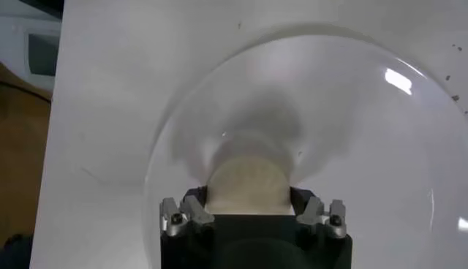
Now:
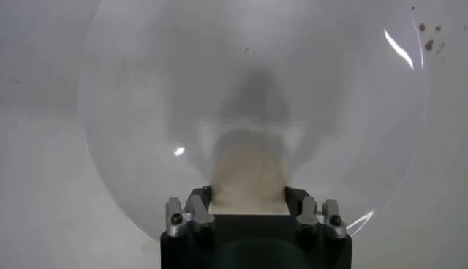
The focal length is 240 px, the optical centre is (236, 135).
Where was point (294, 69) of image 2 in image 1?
[345, 169]
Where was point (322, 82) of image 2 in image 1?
[374, 183]
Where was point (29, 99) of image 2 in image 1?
[96, 190]
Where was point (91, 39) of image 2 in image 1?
[160, 145]
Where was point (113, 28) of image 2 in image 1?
[180, 134]
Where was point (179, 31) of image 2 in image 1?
[237, 134]
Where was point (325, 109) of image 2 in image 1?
[377, 209]
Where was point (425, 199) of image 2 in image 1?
out of view
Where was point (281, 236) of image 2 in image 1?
on the gripper
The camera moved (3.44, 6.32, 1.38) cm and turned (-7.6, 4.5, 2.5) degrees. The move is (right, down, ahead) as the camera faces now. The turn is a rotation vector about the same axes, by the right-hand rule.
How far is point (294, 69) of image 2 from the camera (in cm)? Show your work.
Same point in image 1: (345, 169)
Lens distortion: small
Corrected for the turn = (345, 169) rotated by (7.6, -4.5, -2.5) degrees = (323, 132)
Shift in y = 132 - 69 = 63 px
Pixels from centre = 132 - 135 = -3 px
Depth = (focal length * move down - pixels from centre * move ahead) / shift = (240 * 6.32 - (-3) * 1.38) / 63 = (1516.8 - (-4.14)) / 63 = 1520.94 / 63 = 24.1 cm
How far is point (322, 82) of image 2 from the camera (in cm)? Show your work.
Same point in image 1: (374, 183)
Lens distortion: small
Corrected for the turn = (374, 183) rotated by (7.6, -4.5, -2.5) degrees = (349, 144)
Shift in y = 144 - 82 = 62 px
Pixels from centre = 144 - 135 = 9 px
Depth = (focal length * move down - pixels from centre * move ahead) / shift = (240 * 6.32 - 9 * 1.38) / 62 = (1516.8 - 12.42) / 62 = 1504.38 / 62 = 24.3 cm
